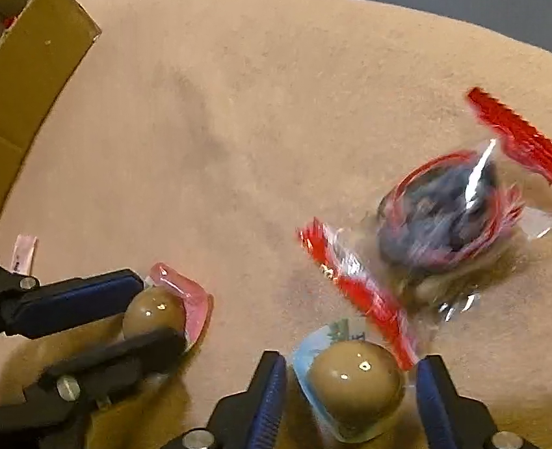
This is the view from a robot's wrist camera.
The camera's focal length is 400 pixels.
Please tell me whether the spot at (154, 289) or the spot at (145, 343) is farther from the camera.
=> the spot at (154, 289)
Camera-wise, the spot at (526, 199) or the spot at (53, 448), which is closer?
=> the spot at (53, 448)
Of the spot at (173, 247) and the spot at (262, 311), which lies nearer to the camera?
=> the spot at (262, 311)
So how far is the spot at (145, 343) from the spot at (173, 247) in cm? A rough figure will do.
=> about 5 cm
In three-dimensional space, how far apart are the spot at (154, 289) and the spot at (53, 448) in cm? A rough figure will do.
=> about 7 cm
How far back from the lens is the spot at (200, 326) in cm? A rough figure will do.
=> about 14 cm
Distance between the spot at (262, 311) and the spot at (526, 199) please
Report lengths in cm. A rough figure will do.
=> about 10 cm
